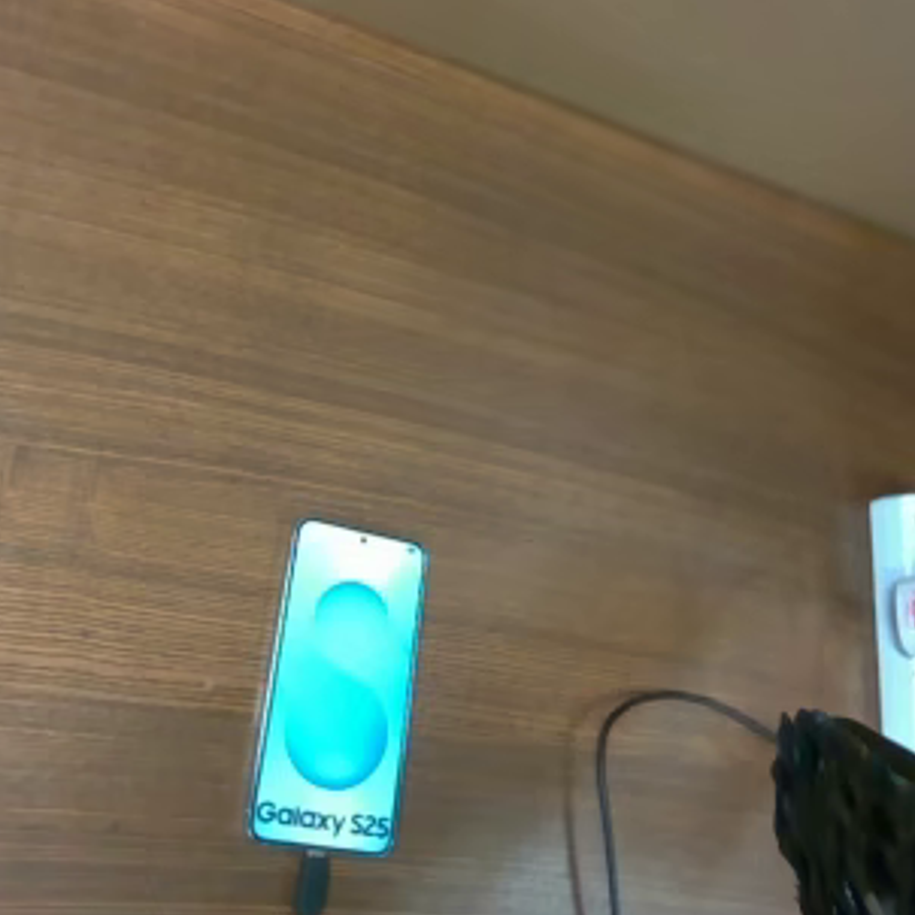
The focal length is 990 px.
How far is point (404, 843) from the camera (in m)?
0.46
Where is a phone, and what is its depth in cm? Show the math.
Location: (328, 768)
Edge pixels: (318, 846), (359, 531)
Apparent span = sqrt((359 - 318)^2 + (846 - 531)^2) = 318 px
Actual span ≈ 14.4 cm
Distance from the camera = focal length * actual span / apparent span = 990 * 14.4 / 318 = 44.8 cm
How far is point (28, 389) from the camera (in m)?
0.45
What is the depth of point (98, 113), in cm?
49.6
